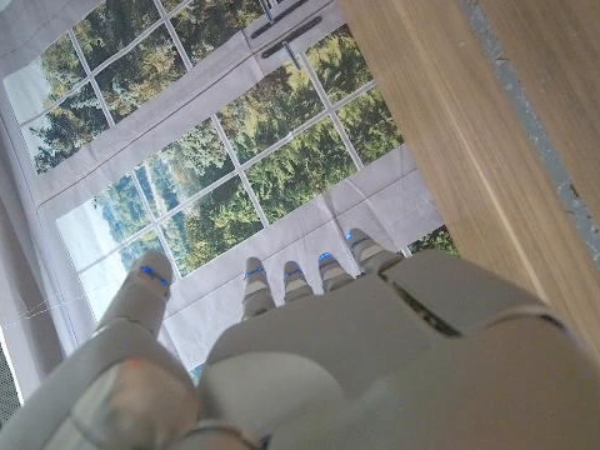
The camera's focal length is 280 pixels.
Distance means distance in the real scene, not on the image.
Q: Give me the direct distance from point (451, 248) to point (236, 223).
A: About 0.393m.
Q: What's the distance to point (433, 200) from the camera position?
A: About 0.505m.
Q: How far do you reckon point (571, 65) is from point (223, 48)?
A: About 0.545m.
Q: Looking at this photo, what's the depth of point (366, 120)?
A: About 0.524m.
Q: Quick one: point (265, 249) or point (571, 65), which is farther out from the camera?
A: Point (265, 249).
